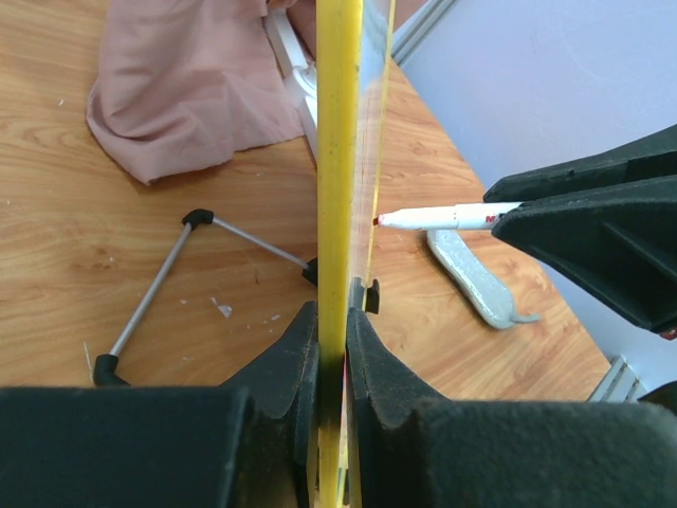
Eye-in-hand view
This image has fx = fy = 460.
Exercise: find the lateral displacement from the fingertips to the marker.
Right 5.0 centimeters
How far should I advance the hand so its fingertips are level with the marker?
Around 3.7 centimeters
